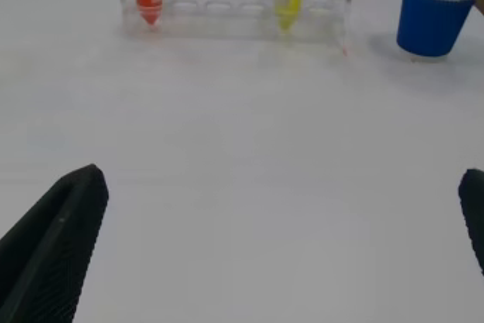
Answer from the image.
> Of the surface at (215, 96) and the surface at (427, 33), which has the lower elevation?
the surface at (215, 96)
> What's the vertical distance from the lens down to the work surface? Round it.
22 cm
